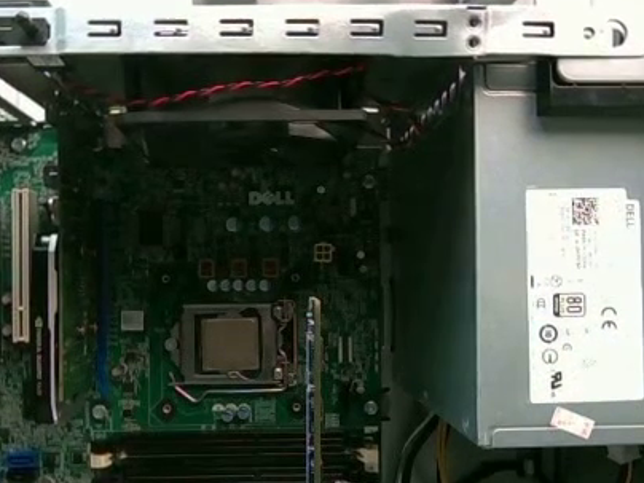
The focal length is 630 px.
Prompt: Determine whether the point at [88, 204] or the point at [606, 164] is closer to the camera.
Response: point at [606, 164]

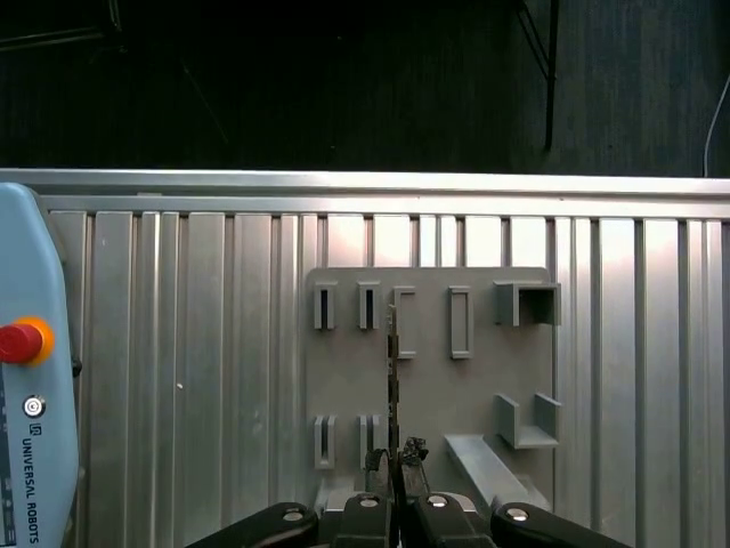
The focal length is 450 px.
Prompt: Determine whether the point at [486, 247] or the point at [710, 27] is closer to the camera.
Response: point at [486, 247]

